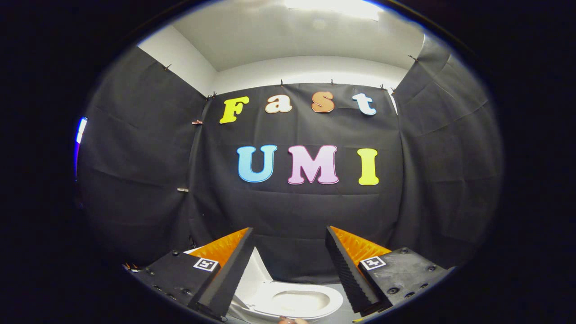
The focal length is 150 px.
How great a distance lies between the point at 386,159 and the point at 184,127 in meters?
1.838

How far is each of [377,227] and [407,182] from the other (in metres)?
0.445

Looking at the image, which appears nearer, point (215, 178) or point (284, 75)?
point (215, 178)

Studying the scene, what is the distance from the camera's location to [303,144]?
108.2cm

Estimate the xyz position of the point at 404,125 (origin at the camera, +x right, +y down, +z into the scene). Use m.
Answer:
(1.018, -0.439, 1.001)

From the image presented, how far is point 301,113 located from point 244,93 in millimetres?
796

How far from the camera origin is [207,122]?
4.387ft

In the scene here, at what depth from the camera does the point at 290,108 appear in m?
1.239

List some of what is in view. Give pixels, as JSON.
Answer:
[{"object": "toilet", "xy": [292, 301]}]

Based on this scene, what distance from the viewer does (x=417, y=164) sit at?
31.97 inches

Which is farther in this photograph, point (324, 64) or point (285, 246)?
point (324, 64)

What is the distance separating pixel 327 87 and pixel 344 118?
0.492 metres

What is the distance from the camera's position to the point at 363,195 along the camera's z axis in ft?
2.984

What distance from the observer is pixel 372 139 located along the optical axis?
1.042 m

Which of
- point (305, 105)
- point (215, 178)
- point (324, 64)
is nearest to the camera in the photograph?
point (215, 178)

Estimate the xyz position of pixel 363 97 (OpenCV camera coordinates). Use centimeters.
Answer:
(71.7, -81.0, 119.3)

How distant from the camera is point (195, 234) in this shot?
3.173 feet

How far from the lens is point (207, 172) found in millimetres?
1104
